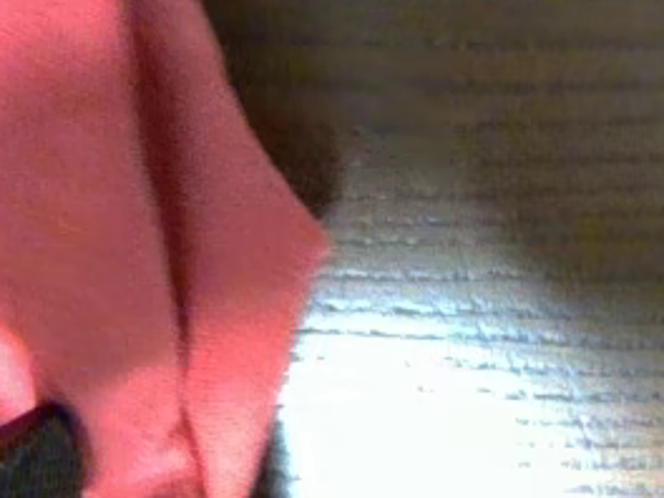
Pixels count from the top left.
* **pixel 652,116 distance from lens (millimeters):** 104
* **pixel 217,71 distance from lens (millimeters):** 108
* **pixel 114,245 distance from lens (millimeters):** 110
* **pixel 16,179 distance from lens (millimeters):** 107
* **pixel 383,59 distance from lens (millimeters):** 108
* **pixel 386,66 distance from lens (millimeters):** 108
